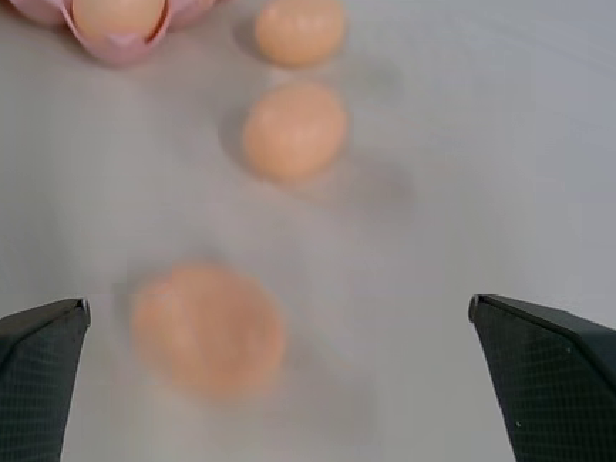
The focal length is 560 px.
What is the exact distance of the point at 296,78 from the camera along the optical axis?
0.290 metres

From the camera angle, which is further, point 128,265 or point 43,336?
point 128,265

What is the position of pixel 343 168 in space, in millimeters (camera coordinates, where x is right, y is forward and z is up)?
(15, 253, 27)

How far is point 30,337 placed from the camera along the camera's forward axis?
7.4 cm

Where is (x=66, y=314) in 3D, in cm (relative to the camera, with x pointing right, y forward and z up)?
(-4.0, 9.0, -1.4)

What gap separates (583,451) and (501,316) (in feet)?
0.097

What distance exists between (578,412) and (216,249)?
0.505ft

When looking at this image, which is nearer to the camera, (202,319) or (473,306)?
(473,306)

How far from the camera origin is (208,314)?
0.182 meters

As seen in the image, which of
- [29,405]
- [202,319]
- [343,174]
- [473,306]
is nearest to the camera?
[29,405]

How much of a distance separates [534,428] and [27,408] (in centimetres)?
7.2

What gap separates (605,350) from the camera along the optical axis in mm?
74

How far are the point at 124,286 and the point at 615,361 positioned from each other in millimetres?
158

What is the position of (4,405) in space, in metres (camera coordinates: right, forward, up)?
(-0.037, 0.063, -0.021)

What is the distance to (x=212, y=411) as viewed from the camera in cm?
17.7

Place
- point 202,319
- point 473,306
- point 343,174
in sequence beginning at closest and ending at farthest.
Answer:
point 473,306, point 202,319, point 343,174

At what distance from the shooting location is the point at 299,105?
0.232 metres

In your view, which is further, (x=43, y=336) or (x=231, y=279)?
(x=231, y=279)

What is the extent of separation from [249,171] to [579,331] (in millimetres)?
179

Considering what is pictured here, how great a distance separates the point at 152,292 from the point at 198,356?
0.099 feet

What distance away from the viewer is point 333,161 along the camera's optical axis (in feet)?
0.832

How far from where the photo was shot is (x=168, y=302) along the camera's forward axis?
18.3cm

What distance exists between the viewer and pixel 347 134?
26.8 cm
